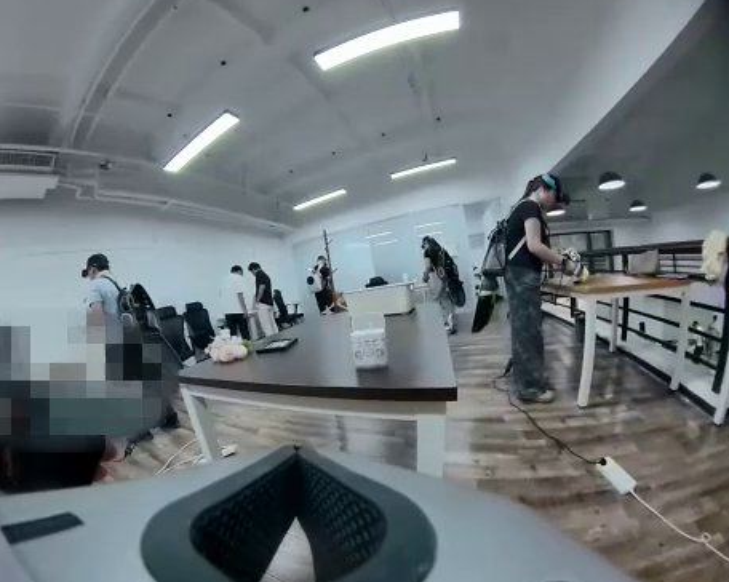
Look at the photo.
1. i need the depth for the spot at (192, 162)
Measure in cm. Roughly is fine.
Approximately 343 centimetres.
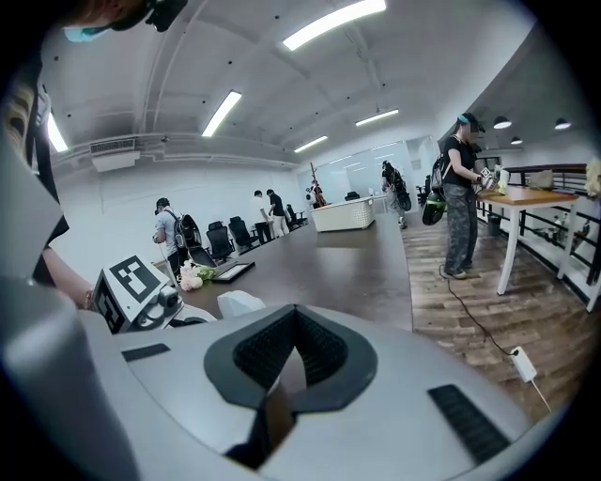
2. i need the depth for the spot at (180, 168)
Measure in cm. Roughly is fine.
Approximately 275 centimetres.
